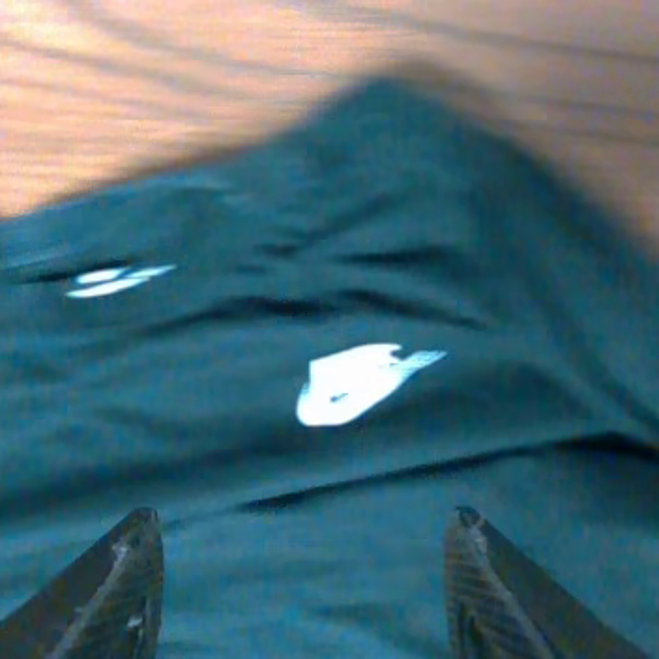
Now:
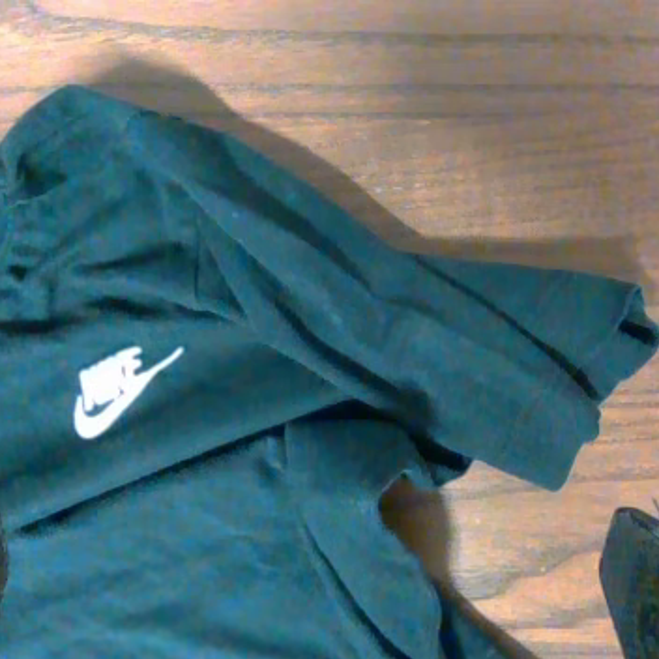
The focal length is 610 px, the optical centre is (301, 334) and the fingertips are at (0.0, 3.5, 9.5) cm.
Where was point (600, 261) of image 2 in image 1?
out of view
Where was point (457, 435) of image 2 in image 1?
out of view
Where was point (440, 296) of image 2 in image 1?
out of view
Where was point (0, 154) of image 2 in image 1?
[284, 134]
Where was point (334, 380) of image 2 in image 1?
[603, 410]
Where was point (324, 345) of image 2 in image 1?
[603, 373]
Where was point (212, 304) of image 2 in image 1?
[478, 312]
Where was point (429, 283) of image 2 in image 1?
out of view
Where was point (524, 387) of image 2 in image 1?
out of view
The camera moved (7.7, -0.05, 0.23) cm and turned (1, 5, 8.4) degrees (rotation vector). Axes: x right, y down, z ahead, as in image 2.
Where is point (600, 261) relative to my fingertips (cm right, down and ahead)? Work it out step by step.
Same point in image 1: out of view, so can't triangulate
Depth ≈ 21.4 cm
Right of the camera = (x - centre x) · depth / focal length = (600 - 301) · 21.4 / 610 = 10.5 cm
Down from the camera = (y - centre y) · depth / focal length = (261 - 334) · 21.4 / 610 = -2.6 cm
Offset = (right, down, depth) - fingertips = (10.5, -2.6, 21.4) - (0.0, 3.5, 9.5) = (10.5, -6.1, 11.9) cm
Between the fingers? no
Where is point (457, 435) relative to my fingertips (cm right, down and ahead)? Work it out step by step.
Same point in image 1: out of view, so can't triangulate
Depth ≈ 20.7 cm
Right of the camera = (x - centre x) · depth / focal length = (457 - 301) · 20.7 / 610 = 5.3 cm
Down from the camera = (y - centre y) · depth / focal length = (435 - 334) · 20.7 / 610 = 3.4 cm
Offset = (right, down, depth) - fingertips = (5.3, 3.4, 20.7) - (0.0, 3.5, 9.5) = (5.3, -0.1, 11.2) cm
Between the fingers? no
